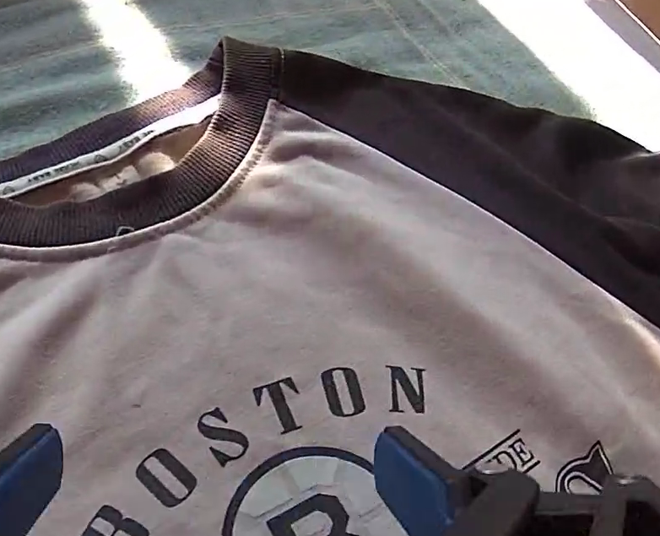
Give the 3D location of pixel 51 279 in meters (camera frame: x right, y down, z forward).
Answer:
(-0.097, 0.004, 0.205)

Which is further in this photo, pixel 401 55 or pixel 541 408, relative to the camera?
pixel 401 55

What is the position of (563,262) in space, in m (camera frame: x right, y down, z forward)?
(0.108, -0.003, 0.276)

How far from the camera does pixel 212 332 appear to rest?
0.21m

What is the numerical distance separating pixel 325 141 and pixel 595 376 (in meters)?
0.15

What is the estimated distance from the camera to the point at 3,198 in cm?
21.5

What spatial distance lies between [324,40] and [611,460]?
10.11 inches

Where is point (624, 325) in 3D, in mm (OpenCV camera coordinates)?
(136, 25, 265)

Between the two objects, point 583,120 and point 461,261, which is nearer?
point 461,261

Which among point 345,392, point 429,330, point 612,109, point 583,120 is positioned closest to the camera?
point 345,392

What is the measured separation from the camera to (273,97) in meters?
0.27

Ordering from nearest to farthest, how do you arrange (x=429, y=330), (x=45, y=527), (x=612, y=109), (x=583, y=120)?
1. (x=45, y=527)
2. (x=429, y=330)
3. (x=583, y=120)
4. (x=612, y=109)

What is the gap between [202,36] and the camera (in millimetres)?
309

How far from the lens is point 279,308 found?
8.77 inches

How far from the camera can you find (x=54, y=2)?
301mm

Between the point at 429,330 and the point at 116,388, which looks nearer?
the point at 116,388

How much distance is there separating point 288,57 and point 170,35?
0.07m

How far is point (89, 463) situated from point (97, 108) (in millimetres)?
161

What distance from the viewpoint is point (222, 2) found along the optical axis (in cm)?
33.3

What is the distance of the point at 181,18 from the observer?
12.38 inches

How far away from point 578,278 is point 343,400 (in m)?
0.13

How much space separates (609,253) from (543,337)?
7.6 centimetres

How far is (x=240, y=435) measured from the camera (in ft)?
0.64
